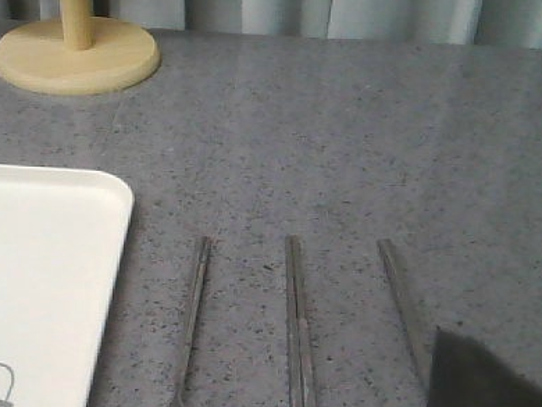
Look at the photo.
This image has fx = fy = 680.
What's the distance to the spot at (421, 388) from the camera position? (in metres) 0.348
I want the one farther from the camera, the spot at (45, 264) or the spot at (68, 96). spot at (68, 96)
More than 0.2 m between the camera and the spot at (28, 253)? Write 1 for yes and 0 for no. 1
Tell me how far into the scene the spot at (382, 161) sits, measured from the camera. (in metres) 0.520
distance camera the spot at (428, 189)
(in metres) 0.496
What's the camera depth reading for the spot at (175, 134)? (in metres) 0.529
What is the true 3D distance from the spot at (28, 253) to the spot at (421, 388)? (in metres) 0.232
